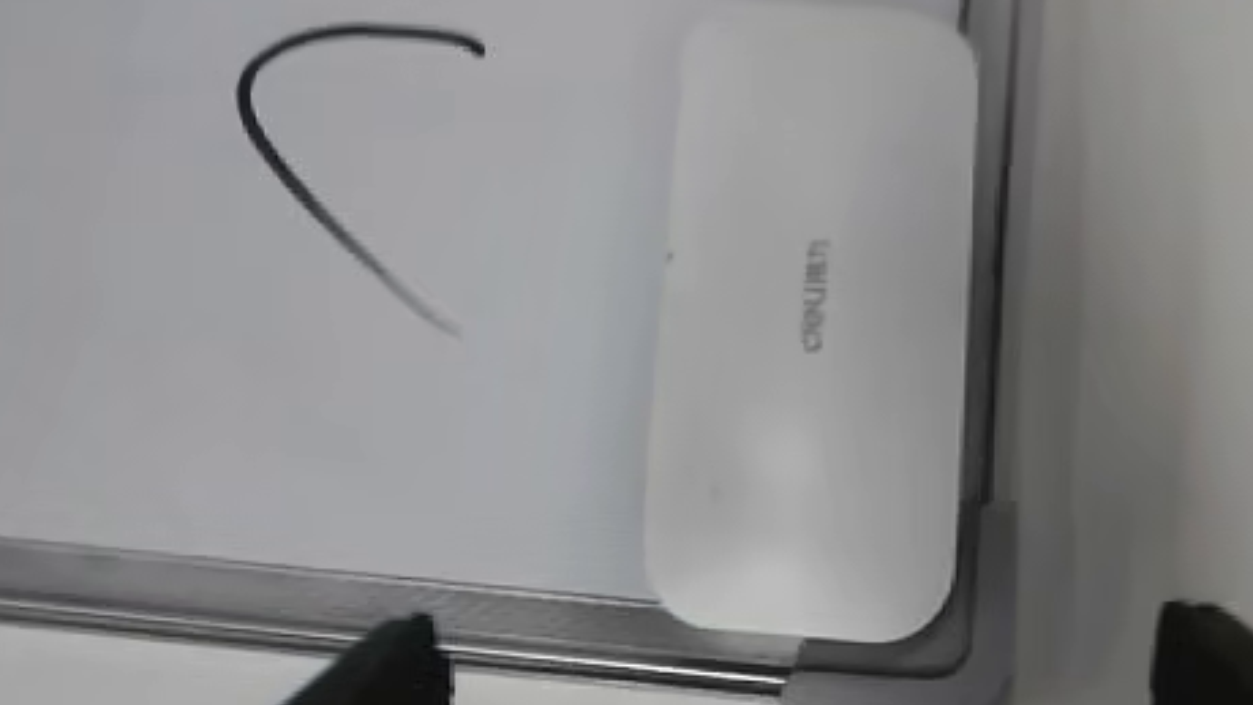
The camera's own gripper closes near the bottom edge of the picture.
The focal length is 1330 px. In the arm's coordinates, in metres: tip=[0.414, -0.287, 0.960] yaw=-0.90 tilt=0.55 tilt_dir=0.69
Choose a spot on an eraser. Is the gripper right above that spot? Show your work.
Eraser: pixel (813, 319)
Where the gripper would land: (792, 642)
Gap right in the image ≈ 0.005 m
Gap up in the image ≈ 0.066 m
Image right, in the arm's axes = (cos(yaw), sin(yaw)) = (cos(-0.90), sin(-0.90)) = (0.622, -0.783)
Image up, in the arm's axes = (-sin(yaw), cos(yaw)) = (0.783, 0.622)
Move = gap right × image right + gap up × image up = 0.005 × (0.622, -0.783) + 0.066 × (0.783, 0.622) = (0.055, 0.037) m
Target = tip + move = (0.414, -0.287) + (0.055, 0.037) = (0.469, -0.250) m
Length of the move = √(0.055² + 0.037²) = 0.066 m
Lined up (within 0.02 m)? 0.066 ≥ 0.02, so no
